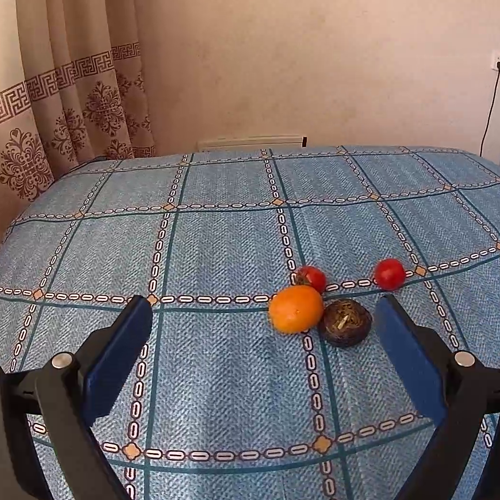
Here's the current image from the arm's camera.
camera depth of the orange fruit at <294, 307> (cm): 21
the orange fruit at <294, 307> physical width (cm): 4
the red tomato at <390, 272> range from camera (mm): 238
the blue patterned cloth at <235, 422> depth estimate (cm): 16
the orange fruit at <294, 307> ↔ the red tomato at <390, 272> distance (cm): 10
